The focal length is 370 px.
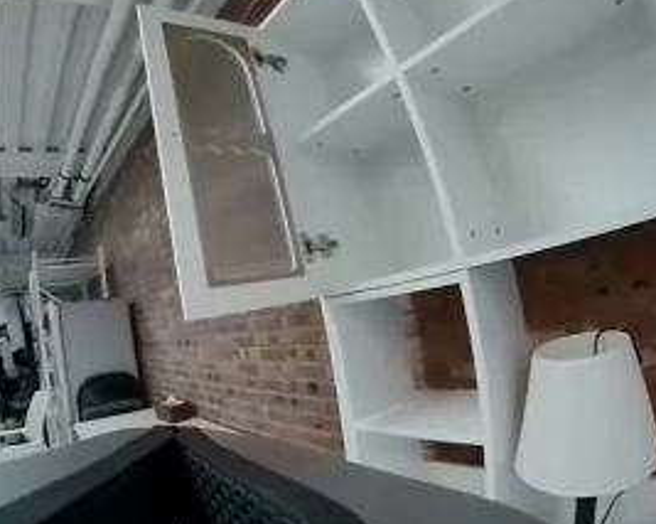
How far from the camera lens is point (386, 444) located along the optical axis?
2.534 feet

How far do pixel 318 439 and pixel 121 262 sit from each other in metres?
2.048

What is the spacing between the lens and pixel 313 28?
82.7 cm

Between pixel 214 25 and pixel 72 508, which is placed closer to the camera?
pixel 72 508

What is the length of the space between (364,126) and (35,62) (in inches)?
82.07

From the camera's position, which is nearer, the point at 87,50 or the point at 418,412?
the point at 418,412

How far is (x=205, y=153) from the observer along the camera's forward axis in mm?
620

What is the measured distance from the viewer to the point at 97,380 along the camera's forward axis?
200.3 cm

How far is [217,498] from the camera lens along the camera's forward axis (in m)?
0.081

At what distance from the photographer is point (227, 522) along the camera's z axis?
78 millimetres

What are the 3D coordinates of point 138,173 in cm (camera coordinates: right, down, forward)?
(-118.4, -57.8, 211.4)

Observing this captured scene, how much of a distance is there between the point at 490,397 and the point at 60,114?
2858 mm

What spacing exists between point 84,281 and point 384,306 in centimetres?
302.9

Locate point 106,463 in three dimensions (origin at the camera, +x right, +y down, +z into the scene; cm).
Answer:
(-5.1, 5.2, 7.5)

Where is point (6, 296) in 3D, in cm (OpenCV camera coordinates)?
(-323.8, 41.9, 283.9)

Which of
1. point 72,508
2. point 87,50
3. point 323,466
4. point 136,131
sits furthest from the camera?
point 136,131

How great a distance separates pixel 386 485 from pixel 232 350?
153.9 centimetres

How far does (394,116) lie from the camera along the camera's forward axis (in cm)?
74.6

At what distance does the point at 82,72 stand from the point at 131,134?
0.521m

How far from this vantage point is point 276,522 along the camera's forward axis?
68 millimetres

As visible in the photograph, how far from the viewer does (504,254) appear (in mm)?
525

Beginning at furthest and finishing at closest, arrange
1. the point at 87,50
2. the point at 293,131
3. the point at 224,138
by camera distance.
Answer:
the point at 87,50
the point at 293,131
the point at 224,138

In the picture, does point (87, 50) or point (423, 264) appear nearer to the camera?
point (423, 264)
